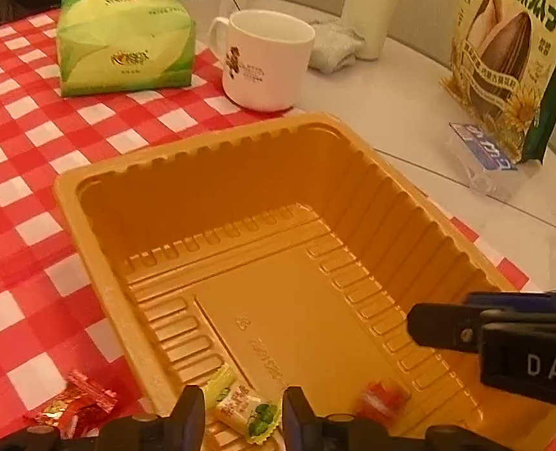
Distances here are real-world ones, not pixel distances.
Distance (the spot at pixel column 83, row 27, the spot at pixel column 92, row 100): 8 cm.
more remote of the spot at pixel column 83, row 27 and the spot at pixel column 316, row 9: The spot at pixel column 316, row 9.
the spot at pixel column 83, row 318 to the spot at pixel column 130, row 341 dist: 9 cm.
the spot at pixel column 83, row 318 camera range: 27 cm.
